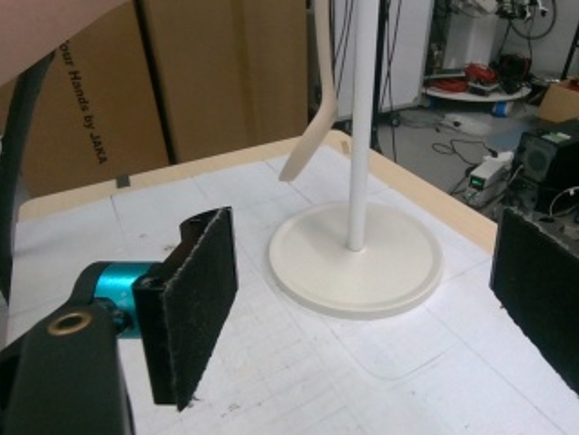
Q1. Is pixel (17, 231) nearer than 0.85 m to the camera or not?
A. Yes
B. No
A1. A

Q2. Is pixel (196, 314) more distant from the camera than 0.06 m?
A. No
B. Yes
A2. B

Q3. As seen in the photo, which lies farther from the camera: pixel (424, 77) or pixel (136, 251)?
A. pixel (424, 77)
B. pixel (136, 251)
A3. A

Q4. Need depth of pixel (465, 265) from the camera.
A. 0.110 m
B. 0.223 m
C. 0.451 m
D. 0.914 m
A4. C

